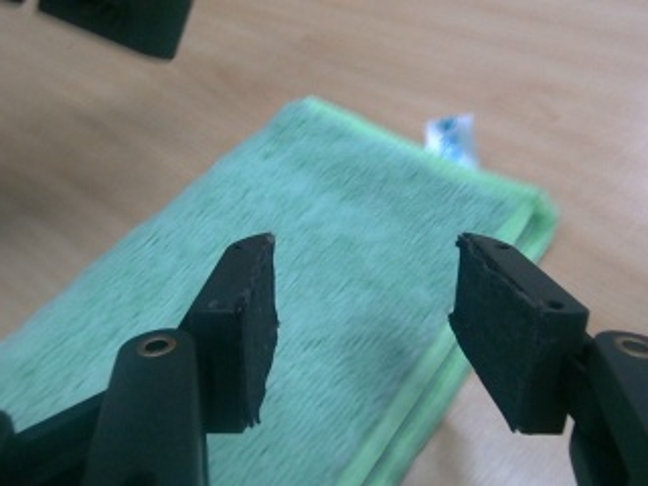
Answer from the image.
At what distance from the camera does pixel [529, 195] appear? -> 156 mm.
From the camera, how far is pixel [229, 187]? -> 184 mm.
Would you say pixel [39, 258] sits under 300 mm away from the camera? -> Yes.
How far is pixel [144, 387] from where the picture was taken? -> 58 mm.
What's the distance to pixel [282, 466] from the camera position? -> 123 mm.
Estimate the distance between the camera and pixel [203, 308]. -> 70 mm.
